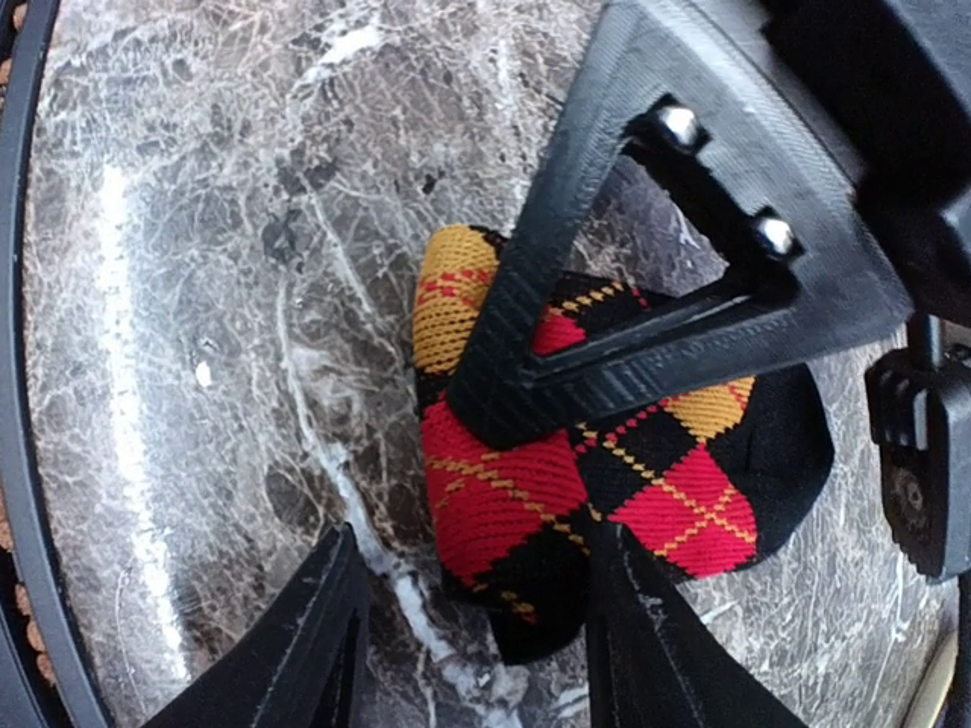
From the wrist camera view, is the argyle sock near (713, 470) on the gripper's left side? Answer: nope
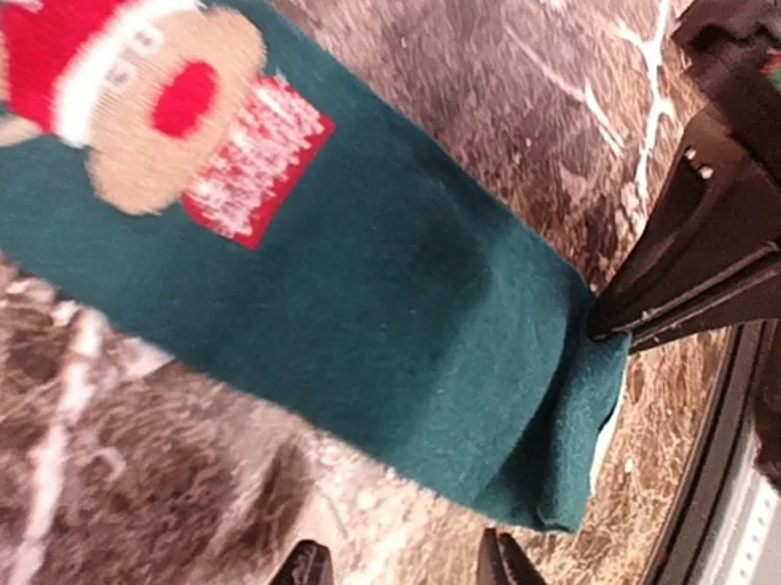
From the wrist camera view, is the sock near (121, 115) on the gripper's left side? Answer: yep
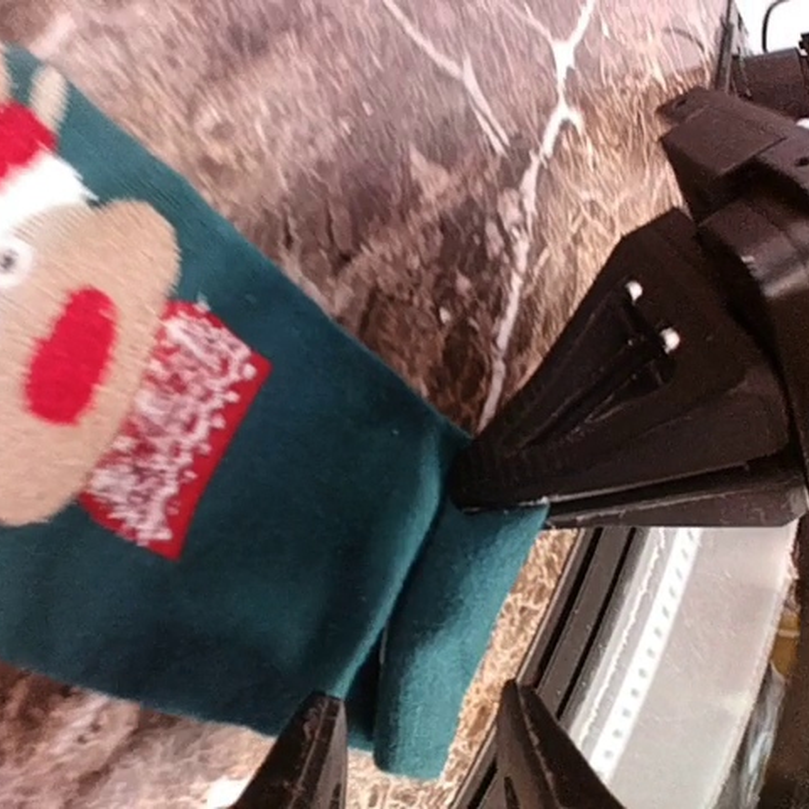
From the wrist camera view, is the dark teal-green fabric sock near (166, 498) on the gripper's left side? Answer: yep
